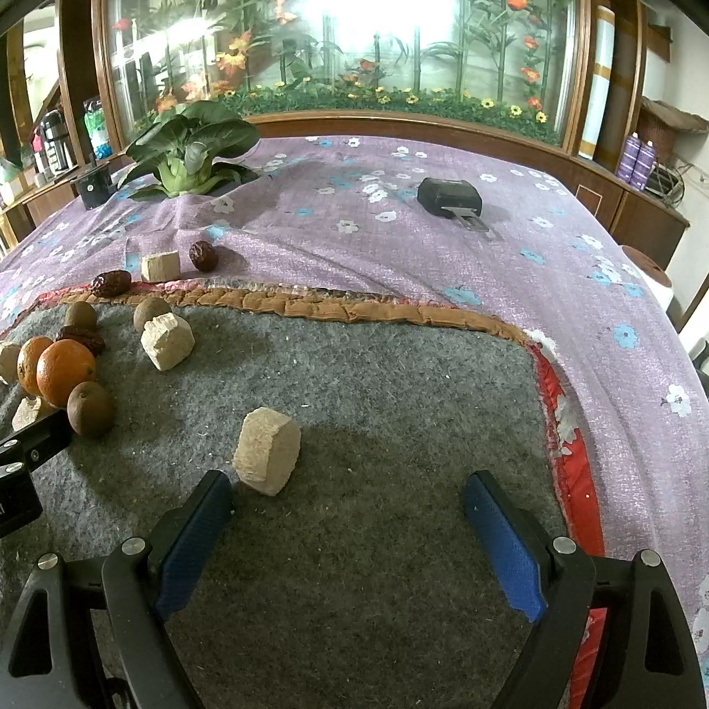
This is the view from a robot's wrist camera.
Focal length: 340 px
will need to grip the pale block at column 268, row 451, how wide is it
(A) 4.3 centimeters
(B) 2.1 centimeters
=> B
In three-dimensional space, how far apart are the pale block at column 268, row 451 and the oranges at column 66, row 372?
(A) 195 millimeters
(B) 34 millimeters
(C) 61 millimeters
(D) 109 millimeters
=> D
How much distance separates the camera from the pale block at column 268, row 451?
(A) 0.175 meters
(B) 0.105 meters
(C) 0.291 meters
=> B
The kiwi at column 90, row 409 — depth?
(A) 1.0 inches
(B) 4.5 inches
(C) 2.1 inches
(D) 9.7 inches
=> B
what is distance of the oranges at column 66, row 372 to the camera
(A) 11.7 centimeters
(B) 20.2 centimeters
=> A
